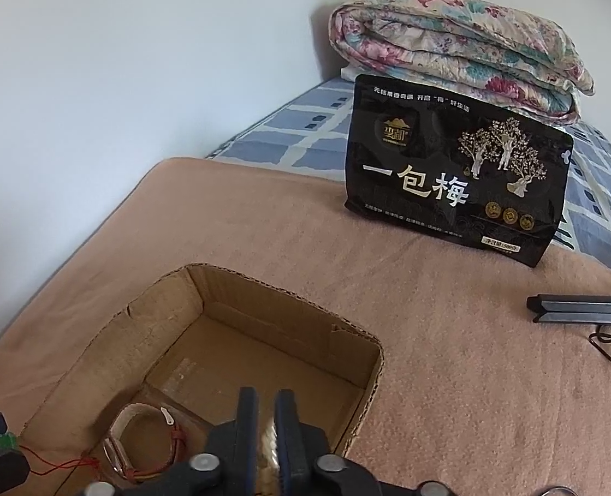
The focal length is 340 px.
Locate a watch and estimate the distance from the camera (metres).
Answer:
(142,440), 0.191 metres

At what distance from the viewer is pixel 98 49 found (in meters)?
0.32

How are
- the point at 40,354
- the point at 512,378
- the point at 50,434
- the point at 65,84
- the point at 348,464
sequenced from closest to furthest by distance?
the point at 348,464 < the point at 50,434 < the point at 512,378 < the point at 40,354 < the point at 65,84

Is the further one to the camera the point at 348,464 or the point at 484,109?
the point at 484,109

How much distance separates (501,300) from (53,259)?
515mm

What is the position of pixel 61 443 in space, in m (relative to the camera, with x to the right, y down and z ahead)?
(-0.170, 0.132, 0.159)

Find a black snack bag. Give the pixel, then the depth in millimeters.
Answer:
[455,185], 315 millimeters

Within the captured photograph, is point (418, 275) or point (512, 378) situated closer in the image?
point (512, 378)

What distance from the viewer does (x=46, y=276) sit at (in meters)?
0.34

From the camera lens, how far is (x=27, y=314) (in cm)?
28.6

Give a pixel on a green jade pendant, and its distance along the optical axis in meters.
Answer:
(1, 441), 0.084 meters

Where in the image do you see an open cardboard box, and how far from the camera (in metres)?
(168, 311), 0.245 metres

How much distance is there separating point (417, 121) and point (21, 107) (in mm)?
423

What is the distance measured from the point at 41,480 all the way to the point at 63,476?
0.02 meters

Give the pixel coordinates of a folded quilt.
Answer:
(458,49)

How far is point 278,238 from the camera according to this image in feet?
1.16

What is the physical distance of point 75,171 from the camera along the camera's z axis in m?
0.35

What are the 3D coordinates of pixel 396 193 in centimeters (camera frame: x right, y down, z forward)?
(9.4, -5.7, 33.7)

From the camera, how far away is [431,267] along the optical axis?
31.9 cm

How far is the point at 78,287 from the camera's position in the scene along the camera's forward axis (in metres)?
0.32

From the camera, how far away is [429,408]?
8.38 inches

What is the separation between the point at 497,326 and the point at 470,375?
6.2 centimetres
